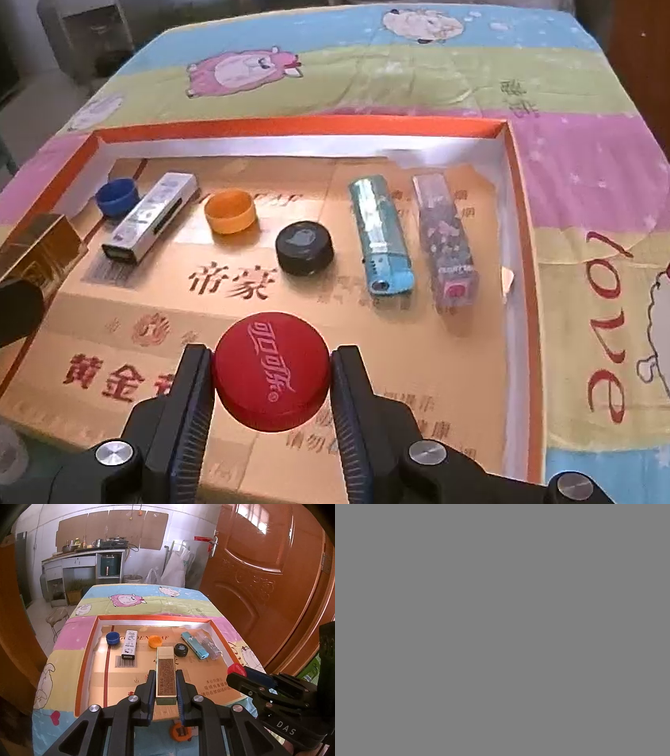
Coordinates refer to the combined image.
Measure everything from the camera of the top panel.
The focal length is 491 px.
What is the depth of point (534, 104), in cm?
33.6
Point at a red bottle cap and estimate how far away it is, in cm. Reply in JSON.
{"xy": [270, 382], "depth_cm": 11.3}
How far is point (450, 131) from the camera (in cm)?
28.2
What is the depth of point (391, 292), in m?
0.231
